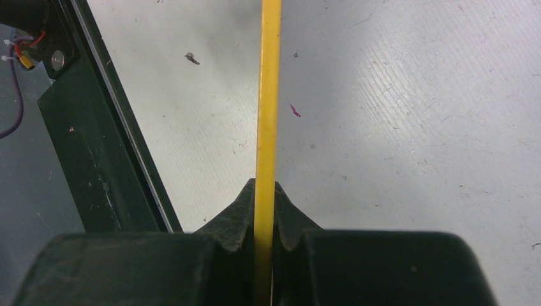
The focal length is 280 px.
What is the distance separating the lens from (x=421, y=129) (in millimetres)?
240

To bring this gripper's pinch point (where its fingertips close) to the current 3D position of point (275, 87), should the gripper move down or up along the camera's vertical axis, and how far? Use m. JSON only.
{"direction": "up", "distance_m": 0.037}

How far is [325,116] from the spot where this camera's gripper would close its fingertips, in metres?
0.146

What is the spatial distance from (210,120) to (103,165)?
0.626ft

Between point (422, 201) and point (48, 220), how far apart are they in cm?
53.8

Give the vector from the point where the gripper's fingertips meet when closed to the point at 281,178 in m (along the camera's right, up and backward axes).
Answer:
(0.017, -0.009, -0.142)

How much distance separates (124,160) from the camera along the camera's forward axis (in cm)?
37.6

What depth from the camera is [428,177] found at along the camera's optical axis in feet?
0.785

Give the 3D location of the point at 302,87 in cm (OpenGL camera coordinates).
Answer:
(3.4, 6.6, -28.0)

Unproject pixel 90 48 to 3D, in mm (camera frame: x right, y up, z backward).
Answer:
(-262, 154, -402)

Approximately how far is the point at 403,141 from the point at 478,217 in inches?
3.35

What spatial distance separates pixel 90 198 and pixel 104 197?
0.030m

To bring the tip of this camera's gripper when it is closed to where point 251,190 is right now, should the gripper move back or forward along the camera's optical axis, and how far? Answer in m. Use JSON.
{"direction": "back", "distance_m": 0.023}

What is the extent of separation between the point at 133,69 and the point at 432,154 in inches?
14.35

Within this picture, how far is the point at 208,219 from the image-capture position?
327 millimetres

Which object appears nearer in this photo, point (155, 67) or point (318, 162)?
point (318, 162)

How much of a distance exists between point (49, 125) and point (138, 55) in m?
0.210

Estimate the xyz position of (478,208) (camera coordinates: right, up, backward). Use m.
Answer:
(0.173, -0.046, -0.226)

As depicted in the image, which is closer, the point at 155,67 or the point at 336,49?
the point at 336,49

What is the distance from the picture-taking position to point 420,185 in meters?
0.242

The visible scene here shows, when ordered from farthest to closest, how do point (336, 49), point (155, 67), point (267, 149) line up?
point (155, 67), point (336, 49), point (267, 149)

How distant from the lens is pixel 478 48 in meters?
0.223

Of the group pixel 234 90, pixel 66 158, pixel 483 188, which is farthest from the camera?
pixel 66 158

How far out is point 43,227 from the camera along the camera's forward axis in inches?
17.81

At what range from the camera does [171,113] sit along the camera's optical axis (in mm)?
344

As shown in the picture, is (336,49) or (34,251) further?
(34,251)

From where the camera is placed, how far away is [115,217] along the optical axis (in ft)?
1.261
